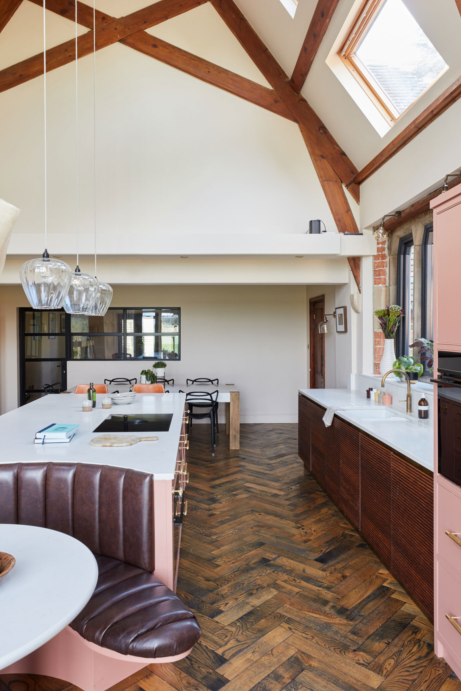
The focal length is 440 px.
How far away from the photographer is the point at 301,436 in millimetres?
4920

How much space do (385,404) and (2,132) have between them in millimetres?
5037

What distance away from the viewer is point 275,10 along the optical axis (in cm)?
419

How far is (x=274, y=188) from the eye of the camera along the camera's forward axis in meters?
4.98

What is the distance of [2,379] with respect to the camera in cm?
742

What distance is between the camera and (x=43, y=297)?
7.13 ft

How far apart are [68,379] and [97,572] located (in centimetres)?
638

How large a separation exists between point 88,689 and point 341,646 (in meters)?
1.18

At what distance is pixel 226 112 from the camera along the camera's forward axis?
4956mm

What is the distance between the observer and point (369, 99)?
396 cm

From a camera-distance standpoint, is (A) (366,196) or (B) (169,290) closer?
(A) (366,196)

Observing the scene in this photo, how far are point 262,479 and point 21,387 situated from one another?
4893mm

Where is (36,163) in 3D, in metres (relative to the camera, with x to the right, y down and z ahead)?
(-2.22, -2.08, 4.91)

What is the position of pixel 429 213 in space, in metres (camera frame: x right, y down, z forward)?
(1.69, -1.12, 3.77)

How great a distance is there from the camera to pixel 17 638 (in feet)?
3.73

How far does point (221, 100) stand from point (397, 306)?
9.96 ft

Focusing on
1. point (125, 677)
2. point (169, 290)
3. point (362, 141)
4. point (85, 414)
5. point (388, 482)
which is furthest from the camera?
point (169, 290)

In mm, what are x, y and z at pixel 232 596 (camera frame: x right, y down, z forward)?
(7, 1455, 2585)

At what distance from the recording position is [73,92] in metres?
4.87

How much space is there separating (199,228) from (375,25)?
7.99 feet

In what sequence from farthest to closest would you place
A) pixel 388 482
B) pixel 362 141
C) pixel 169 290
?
pixel 169 290, pixel 362 141, pixel 388 482

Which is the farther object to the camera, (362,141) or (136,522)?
(362,141)

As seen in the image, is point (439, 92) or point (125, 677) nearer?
point (125, 677)
